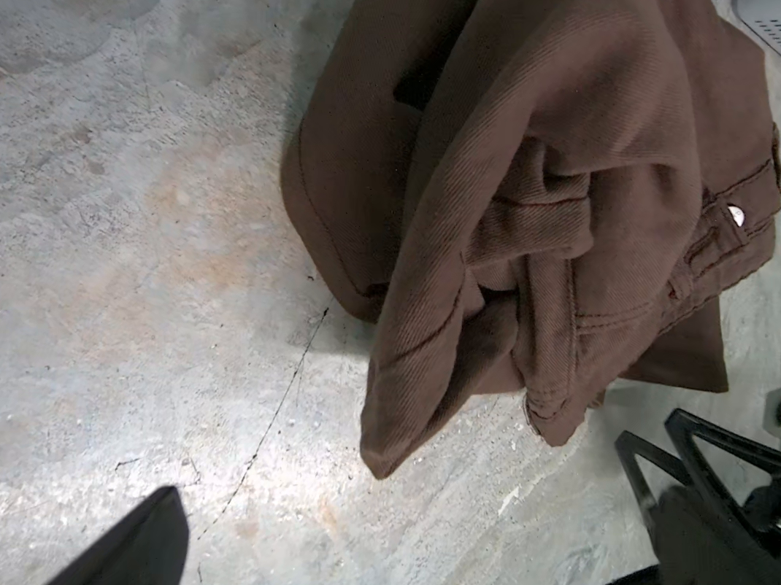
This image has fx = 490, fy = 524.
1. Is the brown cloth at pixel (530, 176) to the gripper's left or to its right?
right
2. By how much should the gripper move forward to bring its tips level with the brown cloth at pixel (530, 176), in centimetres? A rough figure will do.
13 centimetres
